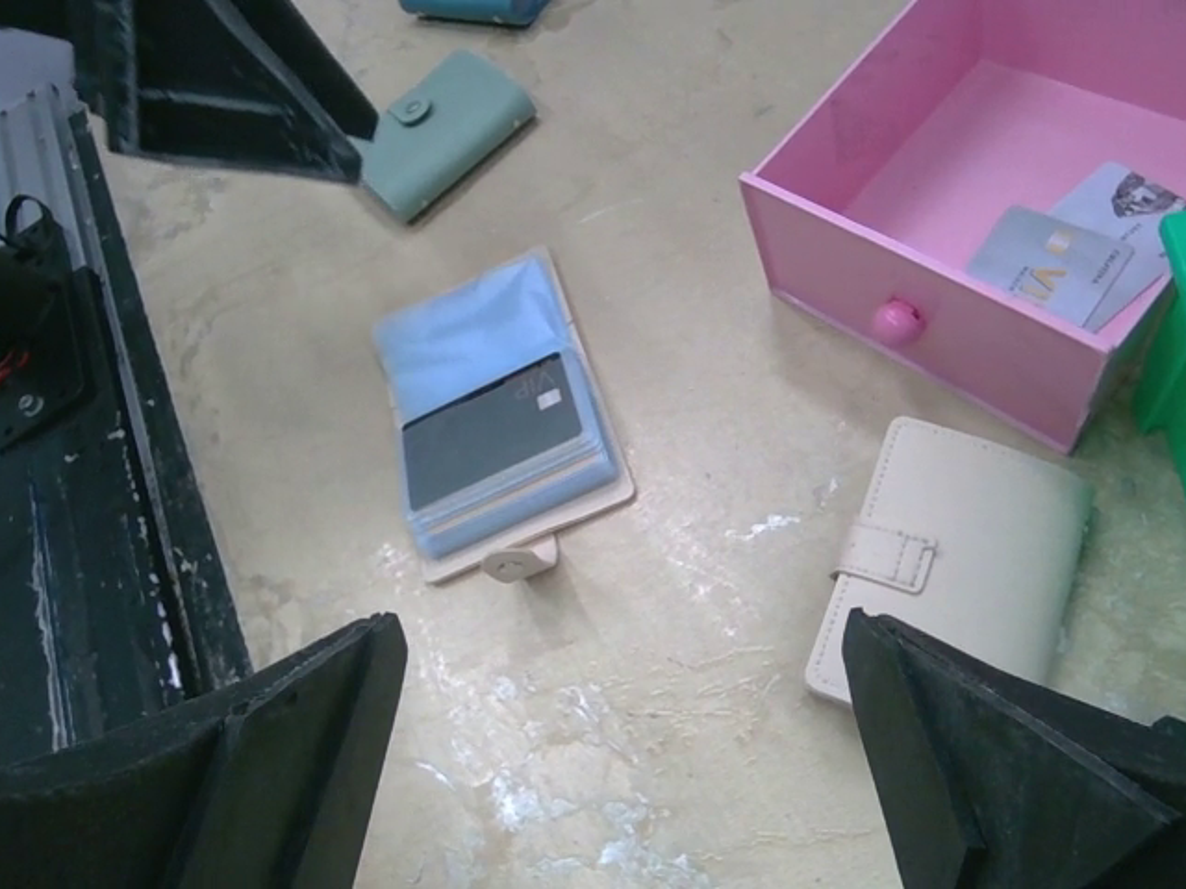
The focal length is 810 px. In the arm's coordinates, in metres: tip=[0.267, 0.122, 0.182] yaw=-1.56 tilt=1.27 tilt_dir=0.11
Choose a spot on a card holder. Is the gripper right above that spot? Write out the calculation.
Card holder: pixel (966, 536)
Spot straight below the gripper: (765, 778)
Gap right in the image ~ 0.081 m
Gap up in the image ~ 0.069 m
Image right, in the arm's axes = (cos(yaw), sin(yaw)) = (cos(-1.56), sin(-1.56)) = (0.011, -1.000)
Image up, in the arm's axes = (-sin(yaw), cos(yaw)) = (1.000, 0.011)
Move = gap right * image right + gap up * image up = 0.081 * (0.011, -1.000) + 0.069 * (1.000, 0.011) = (0.070, -0.080) m
Target = tip + move = (0.267, 0.122) + (0.070, -0.080) = (0.337, 0.042) m
Distance to move = sqrt(0.070**2 + (-0.080)**2) = 0.106 m
Lined up (within 0.02 m)? 0.106 >= 0.02, so no
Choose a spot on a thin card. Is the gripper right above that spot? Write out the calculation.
Thin card: pixel (1049, 260)
Spot straight below the gripper: (765, 778)
Gap right in the image ~ 0.141 m
Gap up in the image ~ 0.195 m
Image right, in the arm's axes = (cos(yaw), sin(yaw)) = (cos(-1.56), sin(-1.56)) = (0.011, -1.000)
Image up, in the arm's axes = (-sin(yaw), cos(yaw)) = (1.000, 0.011)
Move = gap right * image right + gap up * image up = 0.141 * (0.011, -1.000) + 0.195 * (1.000, 0.011) = (0.197, -0.139) m
Target = tip + move = (0.267, 0.122) + (0.197, -0.139) = (0.464, -0.017) m
Distance to move = sqrt(0.197**2 + (-0.139)**2) = 0.241 m
Lined up (within 0.02 m)? 0.241 >= 0.02, so no
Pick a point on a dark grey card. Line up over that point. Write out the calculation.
Dark grey card: pixel (514, 417)
Spot straight below the gripper: (765, 778)
Gap right in the image ~ -0.097 m
Gap up in the image ~ 0.156 m
Image right, in the arm's axes = (cos(yaw), sin(yaw)) = (cos(-1.56), sin(-1.56)) = (0.011, -1.000)
Image up, in the arm's axes = (-sin(yaw), cos(yaw)) = (1.000, 0.011)
Move = gap right * image right + gap up * image up = -0.097 * (0.011, -1.000) + 0.156 * (1.000, 0.011) = (0.155, 0.099) m
Target = tip + move = (0.267, 0.122) + (0.155, 0.099) = (0.422, 0.221) m
Distance to move = sqrt(0.155**2 + 0.099**2) = 0.184 m
Already lined up (within 0.02 m)? 0.184 >= 0.02, so no
